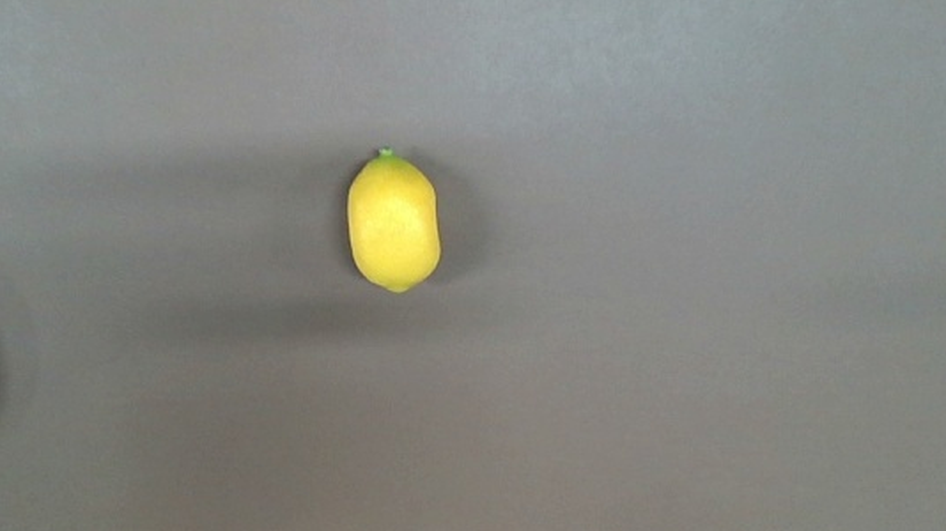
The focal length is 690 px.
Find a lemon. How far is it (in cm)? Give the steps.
Pixel: (394, 222)
Endpoints: (385, 149), (400, 291)
Apparent size = √((400 - 385)² + (291 - 149)²) = 143 px
True size ≈ 9.2 cm
Depth = focal length · true size / apparent size = 690 · 9.2 / 143 = 44.4 cm
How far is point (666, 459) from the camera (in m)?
0.521
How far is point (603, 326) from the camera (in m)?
0.492
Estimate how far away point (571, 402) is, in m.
0.511
